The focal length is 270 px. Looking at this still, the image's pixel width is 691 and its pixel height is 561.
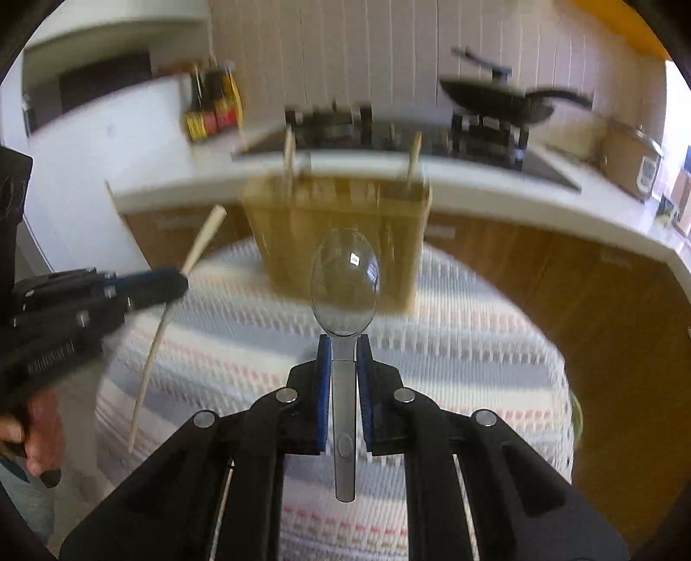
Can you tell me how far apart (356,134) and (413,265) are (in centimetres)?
42.1

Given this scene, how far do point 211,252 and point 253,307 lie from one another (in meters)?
0.292

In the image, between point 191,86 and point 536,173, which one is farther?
point 191,86

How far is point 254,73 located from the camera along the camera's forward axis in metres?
0.708

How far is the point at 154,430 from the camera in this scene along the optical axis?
209 mm

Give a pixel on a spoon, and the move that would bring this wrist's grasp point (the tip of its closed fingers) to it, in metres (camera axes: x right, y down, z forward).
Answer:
[344, 280], offset (-0.001, -0.037, -0.012)

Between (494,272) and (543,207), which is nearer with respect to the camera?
(543,207)

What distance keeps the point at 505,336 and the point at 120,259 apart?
2.728 ft

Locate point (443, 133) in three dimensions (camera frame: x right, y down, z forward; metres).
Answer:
(0.252, -0.376, 0.568)

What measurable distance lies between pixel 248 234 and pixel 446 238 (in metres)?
0.373

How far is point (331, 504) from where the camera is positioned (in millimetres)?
170

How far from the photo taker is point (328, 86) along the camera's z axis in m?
0.737

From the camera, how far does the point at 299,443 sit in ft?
0.217

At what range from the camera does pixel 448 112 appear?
28.74 inches

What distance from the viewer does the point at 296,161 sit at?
40.6cm

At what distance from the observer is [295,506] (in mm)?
168

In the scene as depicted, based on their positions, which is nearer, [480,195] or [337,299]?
[337,299]

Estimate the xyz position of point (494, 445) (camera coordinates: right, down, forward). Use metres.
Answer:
(0.041, 0.045, 0.053)
